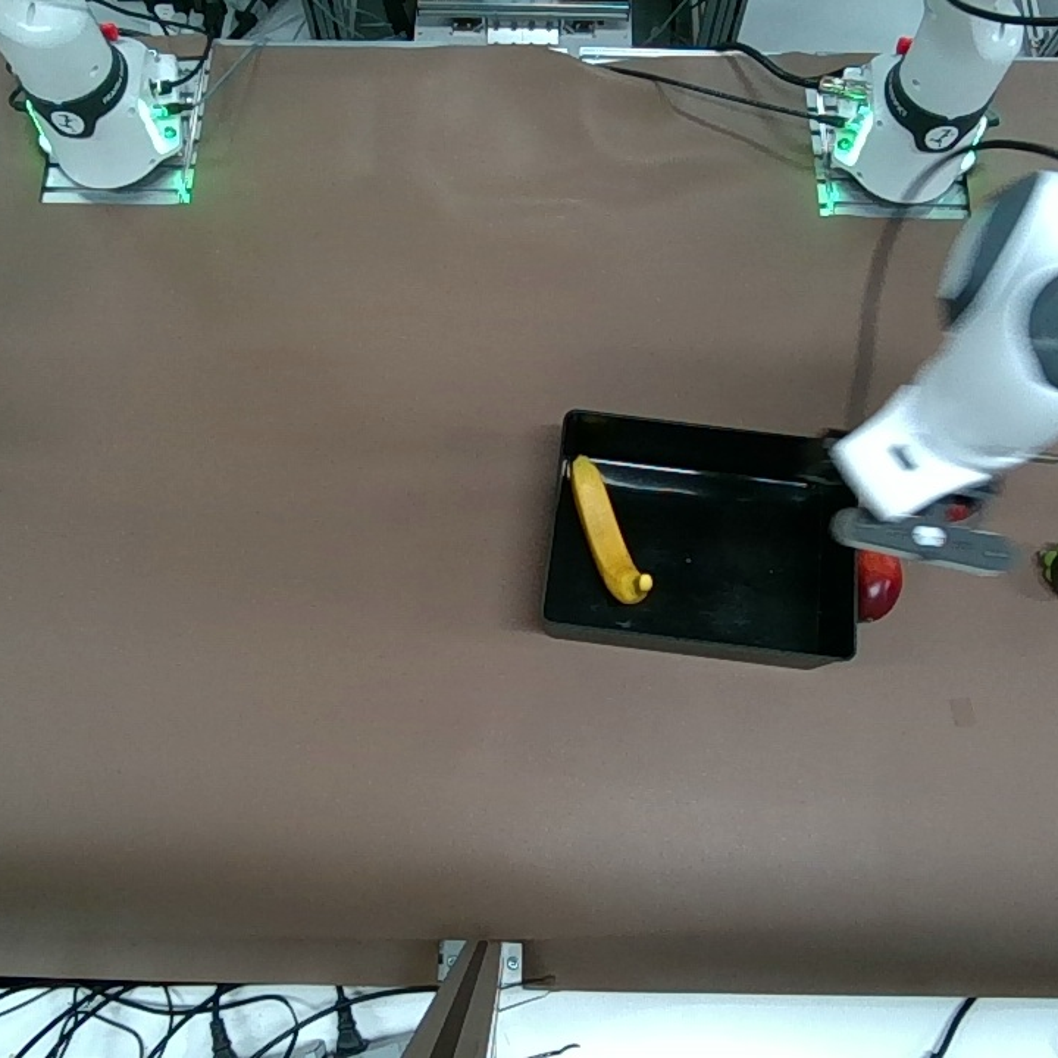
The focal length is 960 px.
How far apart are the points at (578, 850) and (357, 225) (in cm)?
81.7
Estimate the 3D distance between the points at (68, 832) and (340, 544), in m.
0.416
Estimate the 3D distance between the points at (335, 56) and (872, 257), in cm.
77.7
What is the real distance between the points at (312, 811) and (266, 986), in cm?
17.2
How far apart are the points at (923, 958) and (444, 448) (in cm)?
74.4
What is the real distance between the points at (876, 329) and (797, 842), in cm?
62.8
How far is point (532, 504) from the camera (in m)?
1.125
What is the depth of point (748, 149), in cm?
128.0
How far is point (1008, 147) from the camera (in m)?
1.280
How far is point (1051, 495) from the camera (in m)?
1.126
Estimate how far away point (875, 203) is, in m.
1.265
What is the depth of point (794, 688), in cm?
105.3
